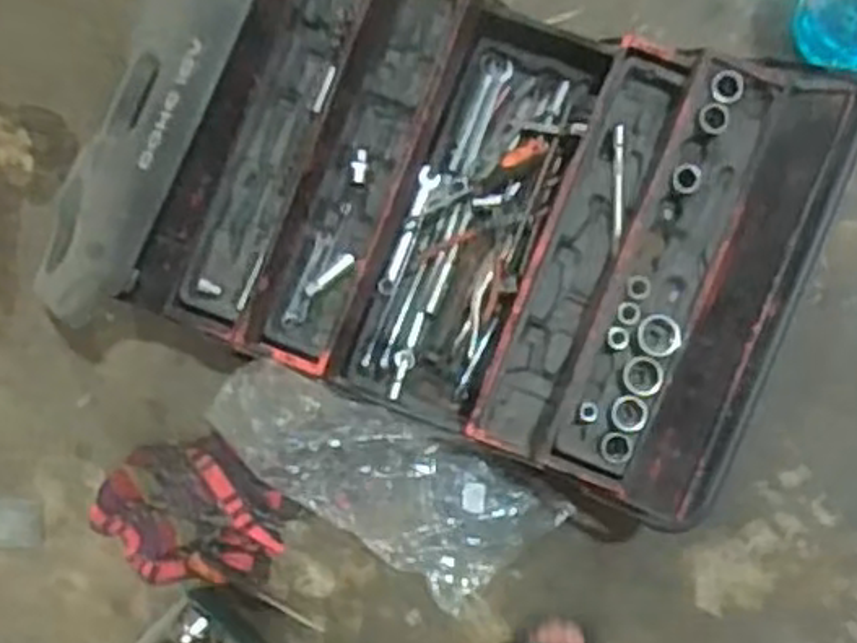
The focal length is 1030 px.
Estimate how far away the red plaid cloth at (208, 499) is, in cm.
129.8
